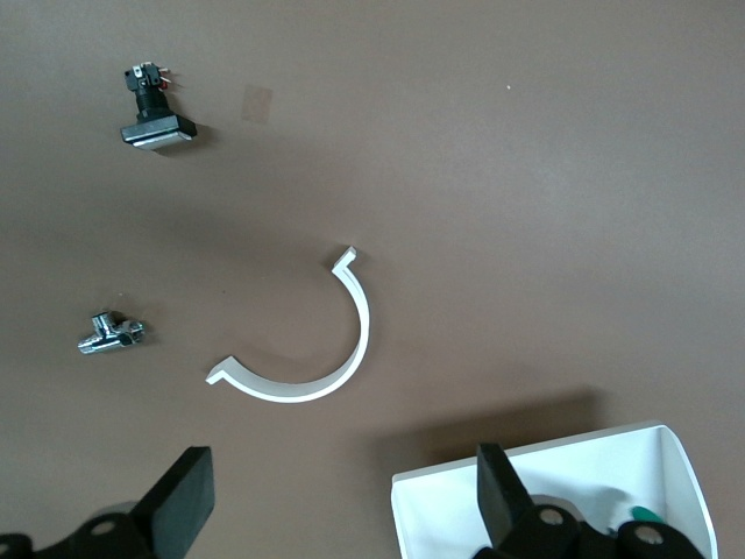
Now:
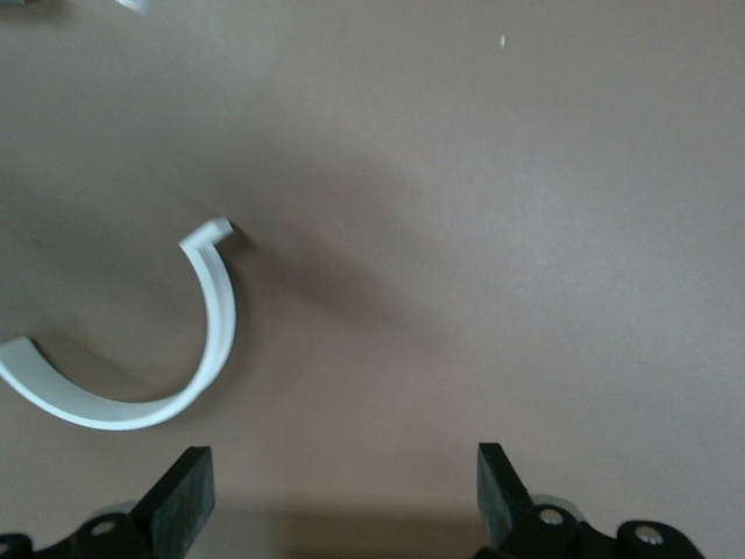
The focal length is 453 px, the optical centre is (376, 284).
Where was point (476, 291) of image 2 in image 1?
[524, 252]
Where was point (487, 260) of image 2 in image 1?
[527, 230]
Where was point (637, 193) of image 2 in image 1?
[616, 163]
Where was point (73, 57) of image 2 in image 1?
[228, 166]
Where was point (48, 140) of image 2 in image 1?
[220, 224]
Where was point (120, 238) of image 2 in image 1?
[281, 275]
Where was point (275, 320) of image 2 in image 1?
[395, 304]
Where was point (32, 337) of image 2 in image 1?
[233, 354]
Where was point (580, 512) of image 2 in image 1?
[621, 379]
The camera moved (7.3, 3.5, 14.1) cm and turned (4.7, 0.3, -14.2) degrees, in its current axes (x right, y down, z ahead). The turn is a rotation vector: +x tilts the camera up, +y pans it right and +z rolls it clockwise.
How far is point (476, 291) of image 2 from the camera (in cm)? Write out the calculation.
Same point in image 1: (524, 252)
Lens distortion: small
Without the rotation = (524, 252) rotated by (-4.7, -0.3, 14.2) degrees = (520, 326)
Disparity in x = 520 - 476 = 44 px
Pixels from centre = 520 - 376 = 144 px
Depth = (focal length * move right - pixels from centre * move ahead) / disparity = (453 * 7.3 - 144 * 14.1) / 44 = (3306.9 - 2030.4) / 44 = 1276.5 / 44 = 29.0 cm
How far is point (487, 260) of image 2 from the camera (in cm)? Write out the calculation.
Same point in image 1: (527, 230)
Lens distortion: small
Without the rotation = (527, 230) rotated by (-4.7, -0.3, 14.2) degrees = (528, 305)
Disparity in y = 305 - 260 = 45 px
Pixels from centre = 305 - 284 = 21 px
Depth = (focal length * move down - pixels from centre * move ahead) / disparity = (453 * 3.5 - 21 * 14.1) / 45 = (1585.5 - 296.1) / 45 = 1289.4 / 45 = 28.7 cm
